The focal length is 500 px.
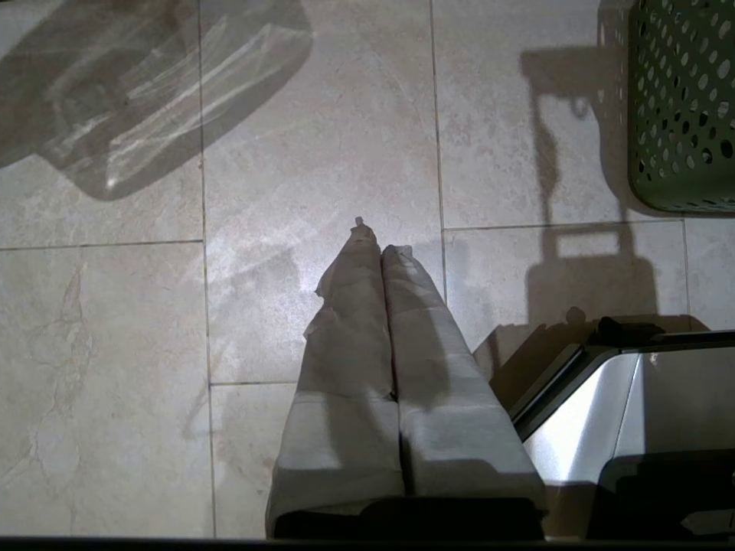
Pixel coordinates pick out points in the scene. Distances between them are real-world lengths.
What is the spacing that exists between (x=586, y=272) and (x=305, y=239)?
1.313 feet

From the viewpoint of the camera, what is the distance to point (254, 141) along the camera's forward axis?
71.2 cm

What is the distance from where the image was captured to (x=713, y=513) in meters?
0.46

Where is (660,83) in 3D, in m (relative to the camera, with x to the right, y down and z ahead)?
(0.365, -0.240, 0.649)

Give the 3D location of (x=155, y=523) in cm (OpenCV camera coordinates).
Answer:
(-30.3, 35.3, 68.4)

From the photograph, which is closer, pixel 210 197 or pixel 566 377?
pixel 566 377

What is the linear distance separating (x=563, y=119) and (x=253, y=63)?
454mm

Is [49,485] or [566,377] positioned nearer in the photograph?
[566,377]

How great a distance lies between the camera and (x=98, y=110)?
0.70 m

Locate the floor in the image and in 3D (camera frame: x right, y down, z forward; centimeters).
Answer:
[87, 343], at (-40.5, 9.9, 69.0)

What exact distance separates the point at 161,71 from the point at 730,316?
88.4cm

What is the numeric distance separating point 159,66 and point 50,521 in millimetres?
680

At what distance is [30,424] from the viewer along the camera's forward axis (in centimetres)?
68.2

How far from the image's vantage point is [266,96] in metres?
0.71

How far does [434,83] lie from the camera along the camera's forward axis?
28.57 inches

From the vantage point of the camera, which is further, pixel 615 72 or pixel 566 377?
pixel 615 72

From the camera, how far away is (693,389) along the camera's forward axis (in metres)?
0.46

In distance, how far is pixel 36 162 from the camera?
698 mm
